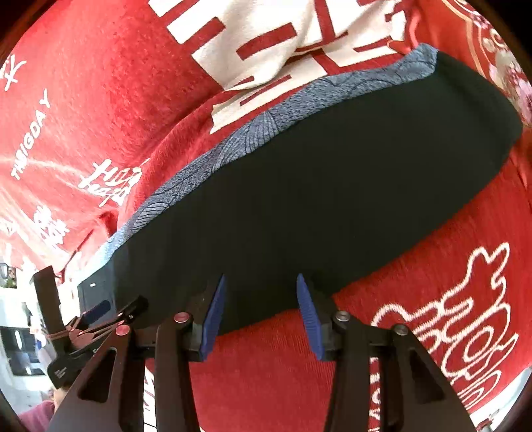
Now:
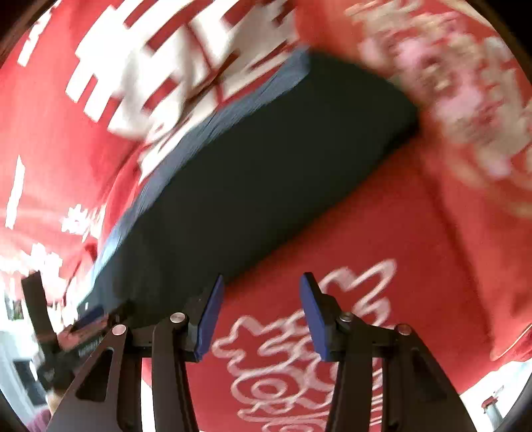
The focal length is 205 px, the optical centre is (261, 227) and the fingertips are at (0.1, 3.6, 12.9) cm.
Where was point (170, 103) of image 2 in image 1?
[273, 54]
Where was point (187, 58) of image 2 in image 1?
[309, 14]
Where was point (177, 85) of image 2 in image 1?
[289, 37]
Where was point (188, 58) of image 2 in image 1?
[310, 14]
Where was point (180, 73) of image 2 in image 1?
[298, 26]
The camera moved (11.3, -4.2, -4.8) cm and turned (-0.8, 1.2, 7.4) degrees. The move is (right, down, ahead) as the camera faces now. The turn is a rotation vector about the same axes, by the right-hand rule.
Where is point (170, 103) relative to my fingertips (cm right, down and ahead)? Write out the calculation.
Same point in image 1: (273, 54)
Lens distortion: too large to triangulate
Depth ≈ 23.1 cm
Right of the camera ≈ -12.9 cm
Down from the camera ≈ -17.5 cm
From the fingertips = (right, down, depth) − fingertips = (-12.9, -17.5, 23.1) − (0.1, 3.6, 12.9) = (-13.0, -21.1, 10.2) cm
Between the fingers? no
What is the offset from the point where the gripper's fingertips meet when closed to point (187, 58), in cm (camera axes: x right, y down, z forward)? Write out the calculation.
Same point in image 1: (309, 14)
Lens distortion: too large to triangulate
Depth ≈ 17.7 cm
Right of the camera ≈ -9.2 cm
Down from the camera ≈ -20.9 cm
From the fingertips = (right, down, depth) − fingertips = (-9.2, -20.9, 17.7) − (0.1, 3.6, 12.9) = (-9.3, -24.5, 4.8) cm
Between the fingers? no
